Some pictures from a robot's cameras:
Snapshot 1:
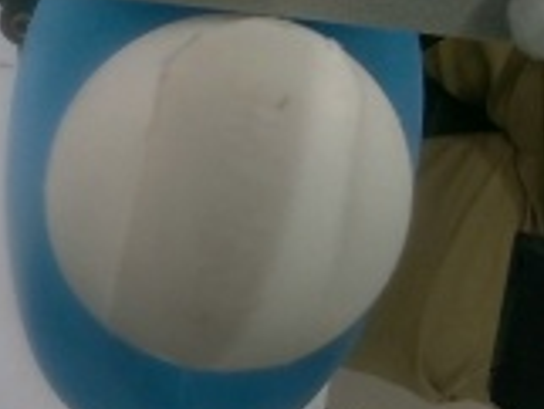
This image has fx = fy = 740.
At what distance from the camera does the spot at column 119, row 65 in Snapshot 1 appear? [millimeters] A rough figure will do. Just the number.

96

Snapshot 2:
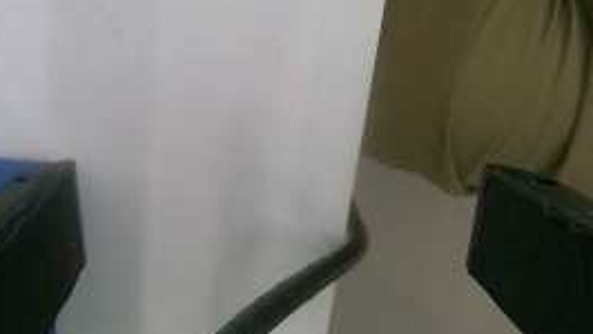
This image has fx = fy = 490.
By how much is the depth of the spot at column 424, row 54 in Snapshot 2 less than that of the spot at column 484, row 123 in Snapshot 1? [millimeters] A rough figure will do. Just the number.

204

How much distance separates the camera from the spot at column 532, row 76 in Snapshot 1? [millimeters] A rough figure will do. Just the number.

481

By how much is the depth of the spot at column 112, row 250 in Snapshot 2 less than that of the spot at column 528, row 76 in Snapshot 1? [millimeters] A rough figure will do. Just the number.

261

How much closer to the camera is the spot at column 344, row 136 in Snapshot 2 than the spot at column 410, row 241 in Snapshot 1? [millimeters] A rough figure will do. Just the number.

257

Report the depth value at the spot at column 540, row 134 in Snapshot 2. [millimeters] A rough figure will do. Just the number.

331

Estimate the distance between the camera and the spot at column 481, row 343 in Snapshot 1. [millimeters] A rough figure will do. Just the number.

477

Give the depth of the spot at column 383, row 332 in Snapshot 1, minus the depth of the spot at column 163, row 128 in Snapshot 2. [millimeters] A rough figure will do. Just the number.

282

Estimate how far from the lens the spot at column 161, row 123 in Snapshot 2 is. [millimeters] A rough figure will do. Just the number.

210

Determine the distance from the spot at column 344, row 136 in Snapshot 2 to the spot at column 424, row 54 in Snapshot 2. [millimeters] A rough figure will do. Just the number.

141

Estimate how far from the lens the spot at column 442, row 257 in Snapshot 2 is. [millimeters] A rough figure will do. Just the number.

1005

